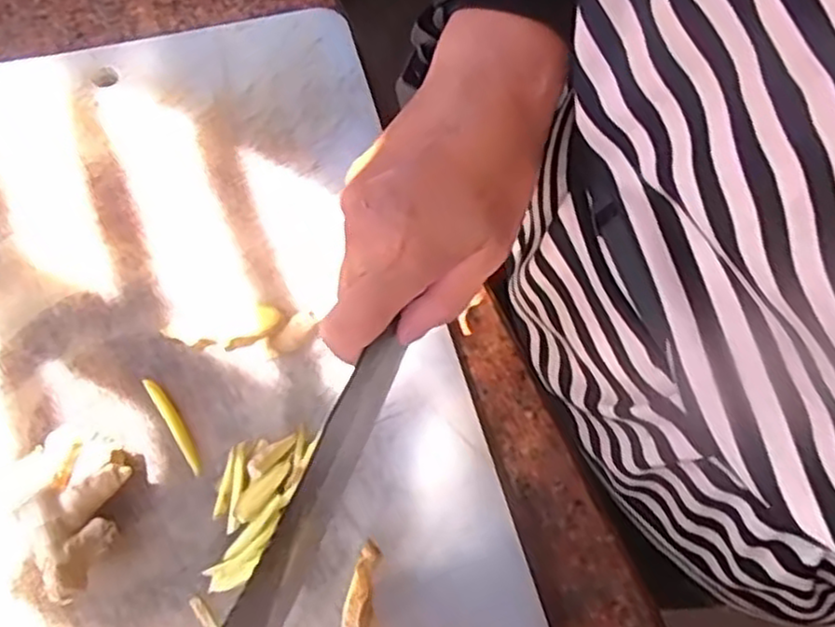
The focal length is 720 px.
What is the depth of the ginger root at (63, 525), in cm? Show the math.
Edges: (66, 426), (66, 603)
Real span ~ 7.9 cm
Apparent span = 603 - 426 = 177 px
Depth = focal length * real span / apparent span = 720 * 7.9 / 177 = 32.1 cm
